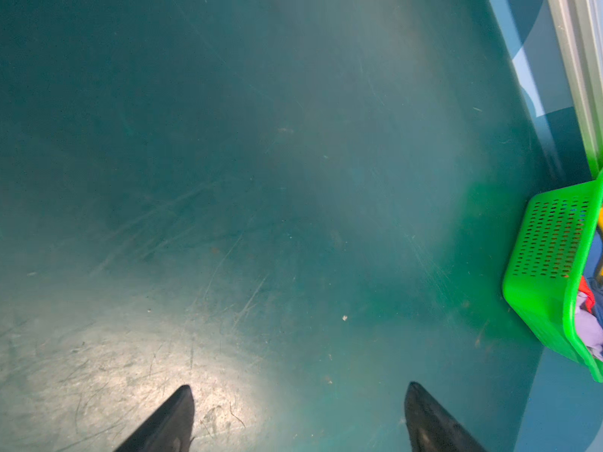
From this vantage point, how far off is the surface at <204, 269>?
0.181 metres

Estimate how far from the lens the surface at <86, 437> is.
0.150 metres

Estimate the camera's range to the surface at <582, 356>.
0.386 metres

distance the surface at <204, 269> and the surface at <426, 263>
0.269 metres

